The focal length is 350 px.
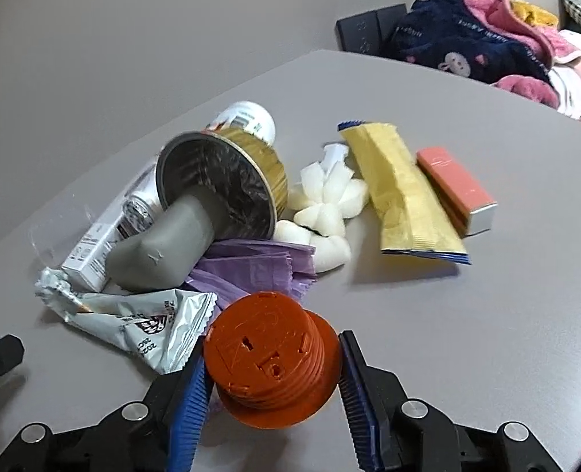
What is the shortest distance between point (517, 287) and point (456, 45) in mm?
443

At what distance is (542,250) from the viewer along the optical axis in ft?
0.527

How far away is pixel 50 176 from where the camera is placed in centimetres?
35.7

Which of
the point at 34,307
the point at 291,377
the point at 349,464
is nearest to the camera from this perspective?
the point at 291,377

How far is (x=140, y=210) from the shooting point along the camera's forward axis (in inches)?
8.46

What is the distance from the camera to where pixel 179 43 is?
377 millimetres

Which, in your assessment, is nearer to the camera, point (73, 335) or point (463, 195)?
point (463, 195)

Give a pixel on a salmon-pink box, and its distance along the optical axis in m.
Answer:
[456, 183], 0.187 m

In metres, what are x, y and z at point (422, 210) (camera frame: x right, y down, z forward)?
(0.070, -0.014, 0.178)

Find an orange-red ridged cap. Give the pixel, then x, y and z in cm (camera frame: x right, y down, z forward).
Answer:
[272,361], at (-0.5, 3.5, 9.5)

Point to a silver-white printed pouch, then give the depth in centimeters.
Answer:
(155,324), 18.0 centimeters

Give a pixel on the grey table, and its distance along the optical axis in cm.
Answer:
(533, 272), 15.3 cm

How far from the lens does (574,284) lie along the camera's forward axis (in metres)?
0.140

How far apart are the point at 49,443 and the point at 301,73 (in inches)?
18.10

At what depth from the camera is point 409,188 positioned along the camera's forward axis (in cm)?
18.6

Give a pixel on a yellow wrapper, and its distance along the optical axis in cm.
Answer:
[401,192], 18.5 cm

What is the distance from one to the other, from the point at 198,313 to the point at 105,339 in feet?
0.223

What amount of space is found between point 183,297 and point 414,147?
0.198 meters

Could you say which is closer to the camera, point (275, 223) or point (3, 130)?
point (275, 223)

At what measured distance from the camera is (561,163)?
203mm

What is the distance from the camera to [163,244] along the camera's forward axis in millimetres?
175

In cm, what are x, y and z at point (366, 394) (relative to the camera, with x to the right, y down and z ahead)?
(2.0, 4.0, 8.1)
